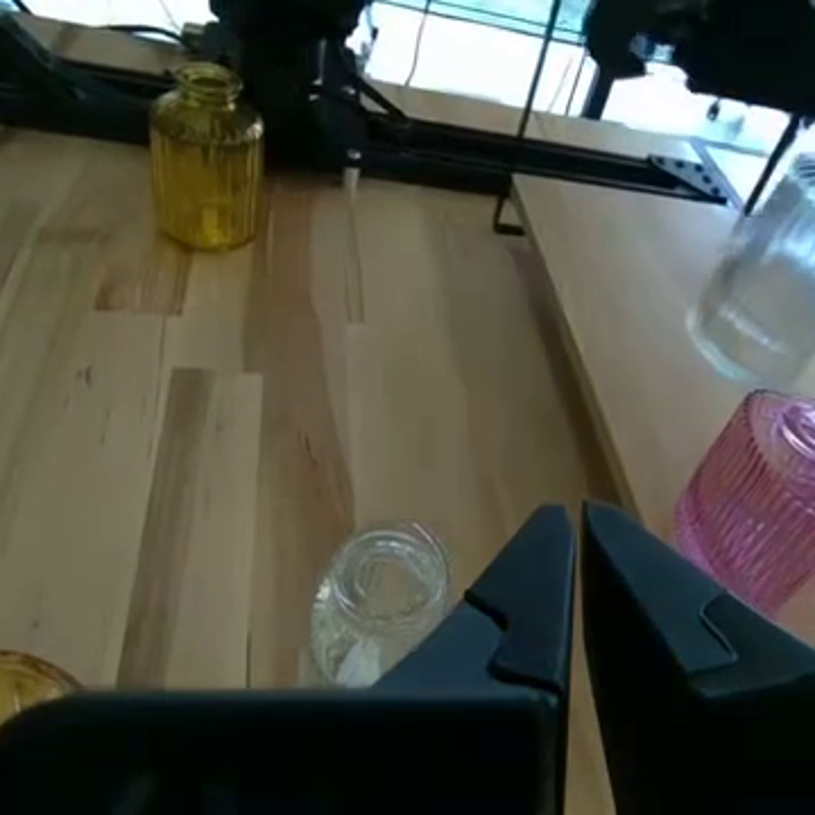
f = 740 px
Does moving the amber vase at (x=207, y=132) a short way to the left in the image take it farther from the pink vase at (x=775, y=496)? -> yes
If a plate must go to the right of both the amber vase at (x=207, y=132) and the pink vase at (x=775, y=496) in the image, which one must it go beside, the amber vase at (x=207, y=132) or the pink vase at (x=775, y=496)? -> the pink vase
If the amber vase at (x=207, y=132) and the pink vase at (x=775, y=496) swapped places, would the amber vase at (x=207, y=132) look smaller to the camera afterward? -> no
